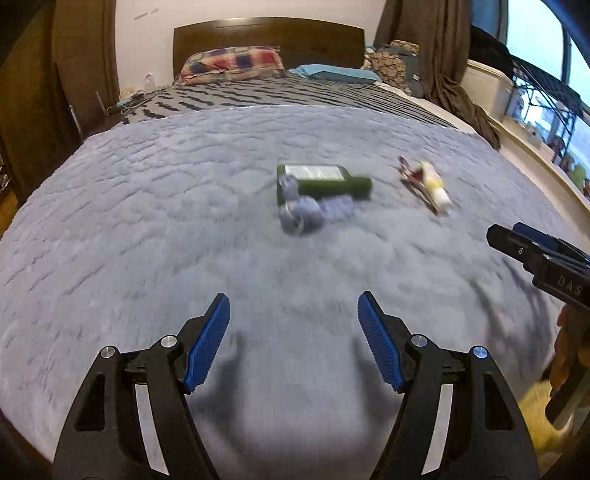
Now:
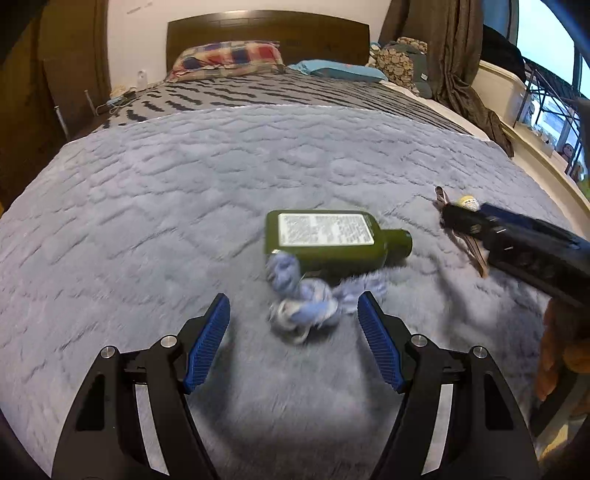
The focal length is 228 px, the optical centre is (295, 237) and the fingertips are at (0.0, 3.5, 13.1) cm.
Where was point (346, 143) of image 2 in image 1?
[334, 132]
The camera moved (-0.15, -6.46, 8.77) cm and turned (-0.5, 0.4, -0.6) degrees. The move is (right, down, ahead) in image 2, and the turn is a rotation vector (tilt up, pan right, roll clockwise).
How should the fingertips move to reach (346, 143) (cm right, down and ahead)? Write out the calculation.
Same point in image 1: (334, 132)
Lens distortion: too large to triangulate
Depth ≈ 31.0 cm
Right of the camera ≈ 7.5 cm
Down from the camera ≈ -14.0 cm
Offset = (right, down, depth) - fingertips = (7.5, -14.0, 31.0) - (0.0, 3.5, 13.1) = (7.5, -17.5, 17.9) cm
Would the fingertips close on that exact spot? no
